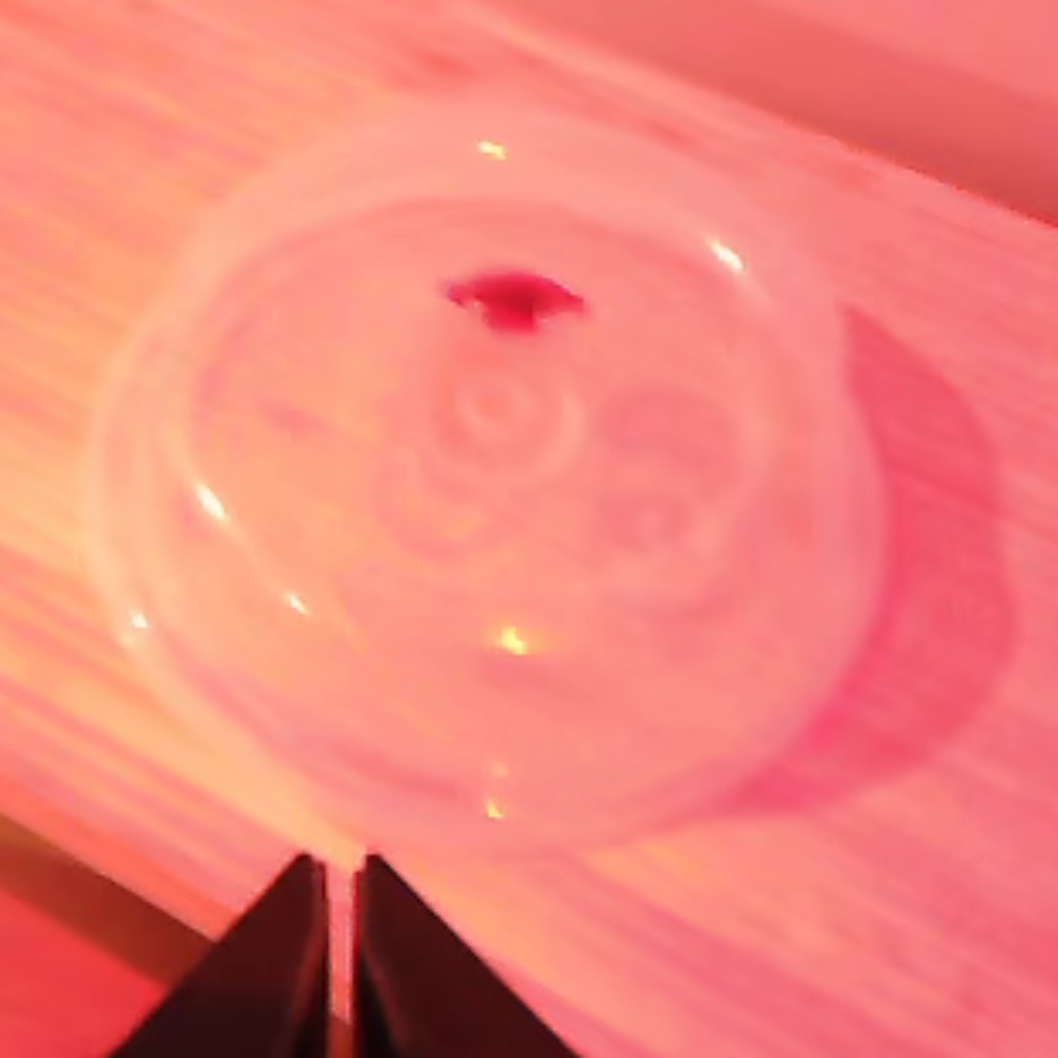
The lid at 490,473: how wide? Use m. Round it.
0.19 m
